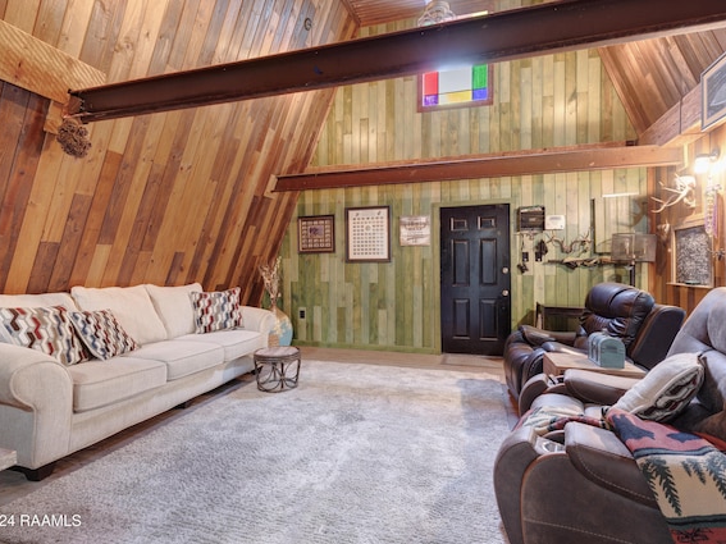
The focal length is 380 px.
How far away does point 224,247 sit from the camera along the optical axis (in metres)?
4.72

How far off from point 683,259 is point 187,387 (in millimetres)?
4642

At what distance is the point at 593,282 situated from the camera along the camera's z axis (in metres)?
4.39

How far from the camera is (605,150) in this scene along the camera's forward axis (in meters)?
3.61

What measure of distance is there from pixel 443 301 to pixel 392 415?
2361 millimetres

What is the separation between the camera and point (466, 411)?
2966 millimetres

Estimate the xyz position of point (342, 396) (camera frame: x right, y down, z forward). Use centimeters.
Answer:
(-18, 110, 336)

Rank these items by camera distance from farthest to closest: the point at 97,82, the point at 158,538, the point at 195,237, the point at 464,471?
the point at 195,237, the point at 97,82, the point at 464,471, the point at 158,538

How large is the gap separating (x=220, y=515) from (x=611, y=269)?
4.59 metres

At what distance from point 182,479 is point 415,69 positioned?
2.53 m

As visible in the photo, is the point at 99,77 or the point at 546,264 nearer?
the point at 99,77

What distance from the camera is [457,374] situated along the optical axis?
4.02 m

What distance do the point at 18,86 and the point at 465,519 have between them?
3.37m

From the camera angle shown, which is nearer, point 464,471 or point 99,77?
point 464,471

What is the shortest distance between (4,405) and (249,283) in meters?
3.60

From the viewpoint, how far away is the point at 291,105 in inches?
168

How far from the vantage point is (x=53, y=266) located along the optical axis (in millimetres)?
3067

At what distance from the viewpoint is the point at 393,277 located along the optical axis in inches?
205

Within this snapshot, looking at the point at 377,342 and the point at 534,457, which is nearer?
the point at 534,457

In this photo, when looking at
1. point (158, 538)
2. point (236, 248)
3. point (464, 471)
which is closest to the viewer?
point (158, 538)

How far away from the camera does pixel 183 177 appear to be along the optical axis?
361 centimetres

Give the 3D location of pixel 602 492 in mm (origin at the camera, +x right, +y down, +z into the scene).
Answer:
(720, 661, 1100)

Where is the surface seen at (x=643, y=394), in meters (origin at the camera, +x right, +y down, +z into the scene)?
(1.12, 0.49, 1.46)
